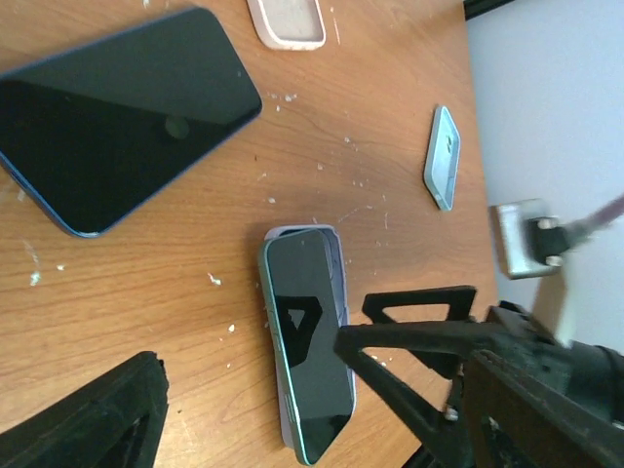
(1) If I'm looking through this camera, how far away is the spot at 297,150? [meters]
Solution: I'd estimate 0.294 m.
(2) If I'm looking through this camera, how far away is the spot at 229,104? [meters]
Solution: I'd estimate 0.232 m.
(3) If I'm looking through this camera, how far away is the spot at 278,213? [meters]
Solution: I'd estimate 0.270 m.
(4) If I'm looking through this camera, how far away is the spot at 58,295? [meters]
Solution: I'd estimate 0.159 m.
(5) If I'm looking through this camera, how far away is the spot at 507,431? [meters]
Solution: I'd estimate 0.073 m.
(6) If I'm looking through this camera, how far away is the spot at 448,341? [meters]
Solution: I'd estimate 0.170 m.
